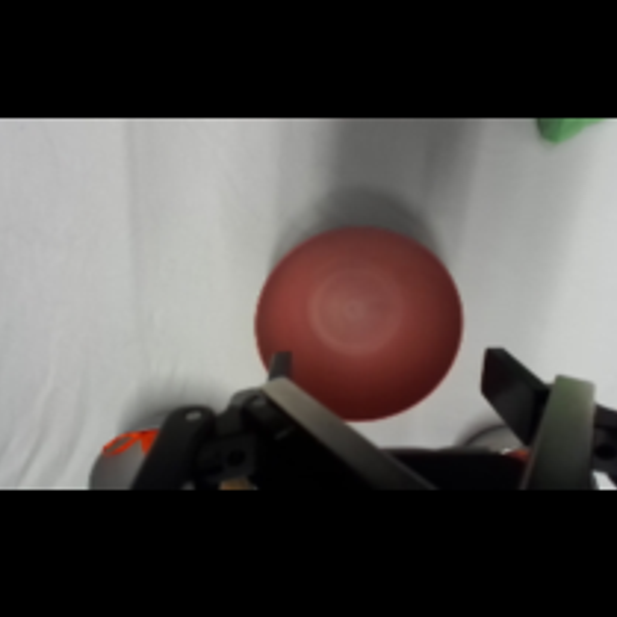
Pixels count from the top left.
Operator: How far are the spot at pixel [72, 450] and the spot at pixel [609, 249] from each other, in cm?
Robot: 60.8 centimetres
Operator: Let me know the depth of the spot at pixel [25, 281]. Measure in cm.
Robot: 37.4 centimetres
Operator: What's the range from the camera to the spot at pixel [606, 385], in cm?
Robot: 35.9 centimetres
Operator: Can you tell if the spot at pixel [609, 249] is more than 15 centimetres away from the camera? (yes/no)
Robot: yes
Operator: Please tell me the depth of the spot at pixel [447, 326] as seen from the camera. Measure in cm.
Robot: 31.1 centimetres
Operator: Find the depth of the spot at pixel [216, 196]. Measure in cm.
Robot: 33.7 centimetres
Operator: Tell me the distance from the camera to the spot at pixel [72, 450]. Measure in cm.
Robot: 42.7 centimetres
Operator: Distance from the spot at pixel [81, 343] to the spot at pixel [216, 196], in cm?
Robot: 22.0 centimetres
